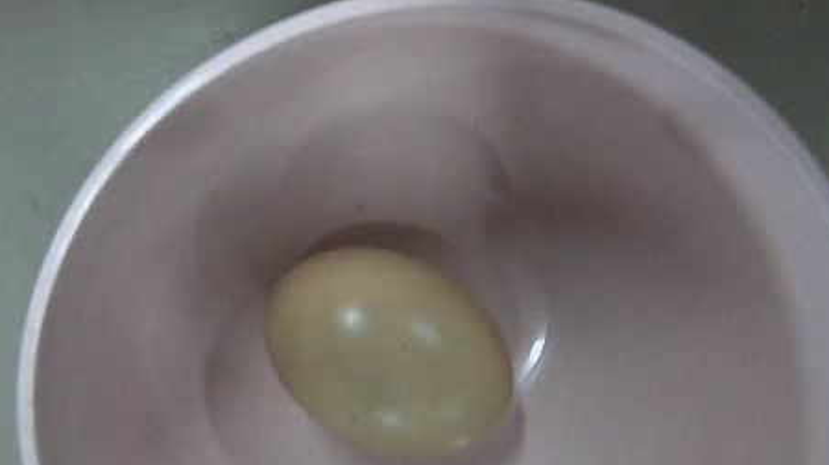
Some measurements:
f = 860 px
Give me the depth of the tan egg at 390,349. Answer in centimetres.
18.0
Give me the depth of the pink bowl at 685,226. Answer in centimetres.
17.7
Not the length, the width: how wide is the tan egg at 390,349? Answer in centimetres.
5.4
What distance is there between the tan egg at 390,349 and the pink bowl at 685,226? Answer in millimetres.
66
